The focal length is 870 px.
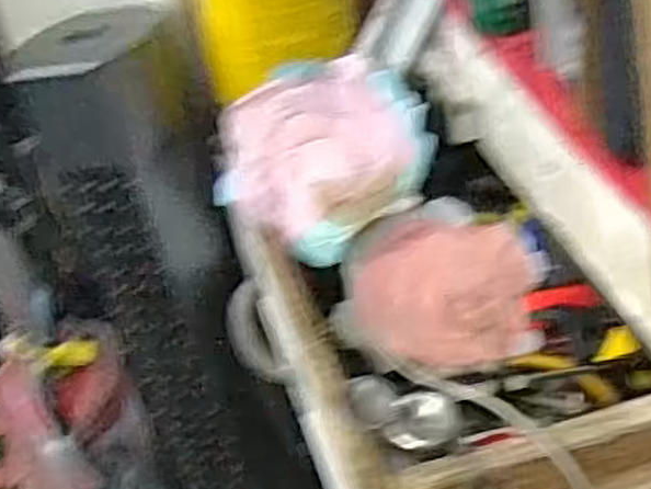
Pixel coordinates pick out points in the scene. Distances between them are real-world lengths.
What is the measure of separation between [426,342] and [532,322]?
79 mm

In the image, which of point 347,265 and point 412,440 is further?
point 347,265

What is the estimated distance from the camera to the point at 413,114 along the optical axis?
2.090 feet

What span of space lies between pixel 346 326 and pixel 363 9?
253 mm

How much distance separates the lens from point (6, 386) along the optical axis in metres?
0.951

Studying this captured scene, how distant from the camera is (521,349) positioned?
60.8cm

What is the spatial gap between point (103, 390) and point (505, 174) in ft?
1.678

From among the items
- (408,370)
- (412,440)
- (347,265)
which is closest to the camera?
(412,440)

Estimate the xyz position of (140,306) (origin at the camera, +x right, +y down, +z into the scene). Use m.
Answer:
(-0.159, 0.055, 0.762)

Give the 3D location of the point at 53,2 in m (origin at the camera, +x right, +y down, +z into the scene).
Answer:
(-0.211, -0.188, 0.708)

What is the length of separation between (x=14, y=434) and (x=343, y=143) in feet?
1.818

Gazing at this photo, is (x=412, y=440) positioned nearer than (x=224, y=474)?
Yes

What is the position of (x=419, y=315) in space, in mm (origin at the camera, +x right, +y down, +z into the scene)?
(68, 51, 619)

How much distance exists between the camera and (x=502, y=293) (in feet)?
2.075

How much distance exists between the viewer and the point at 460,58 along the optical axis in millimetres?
660

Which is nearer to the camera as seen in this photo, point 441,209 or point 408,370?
point 408,370

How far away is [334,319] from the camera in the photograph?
0.618 metres

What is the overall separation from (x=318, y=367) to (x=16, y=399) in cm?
46.2

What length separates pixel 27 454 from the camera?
96.2 centimetres

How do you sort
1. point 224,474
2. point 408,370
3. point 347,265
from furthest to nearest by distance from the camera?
point 224,474 > point 347,265 > point 408,370

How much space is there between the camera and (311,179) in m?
0.646

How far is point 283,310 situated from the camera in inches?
25.21

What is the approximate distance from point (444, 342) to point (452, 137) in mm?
163
